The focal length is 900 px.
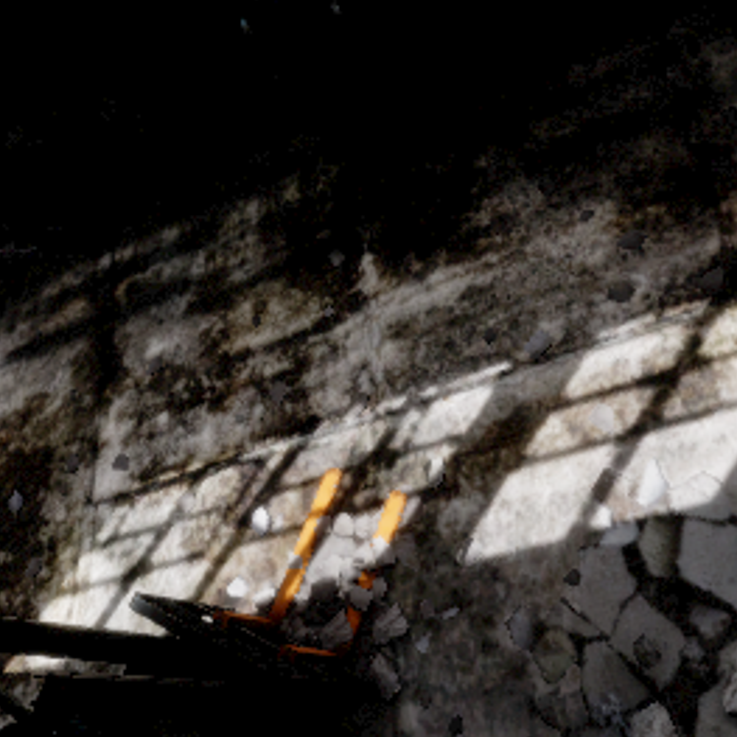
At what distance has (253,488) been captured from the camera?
7.05 meters

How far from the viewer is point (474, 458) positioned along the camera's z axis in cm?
609

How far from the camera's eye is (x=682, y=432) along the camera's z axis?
211 inches

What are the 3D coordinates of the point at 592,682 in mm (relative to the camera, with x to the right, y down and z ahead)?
(1288, 1711, 5239)

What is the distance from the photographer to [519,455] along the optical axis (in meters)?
5.91

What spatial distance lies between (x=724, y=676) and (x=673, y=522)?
84 centimetres

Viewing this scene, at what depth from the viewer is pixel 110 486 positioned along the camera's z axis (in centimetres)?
791

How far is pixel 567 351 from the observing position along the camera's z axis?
19.5 feet

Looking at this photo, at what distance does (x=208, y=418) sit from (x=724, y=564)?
4175mm

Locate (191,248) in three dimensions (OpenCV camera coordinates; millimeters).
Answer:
(-1586, -1164, 8402)

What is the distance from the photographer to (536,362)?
6.04m

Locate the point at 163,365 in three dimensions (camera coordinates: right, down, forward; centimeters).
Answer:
(-172, -9, 806)

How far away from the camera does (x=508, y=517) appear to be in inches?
229

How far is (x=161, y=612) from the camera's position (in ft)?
18.7
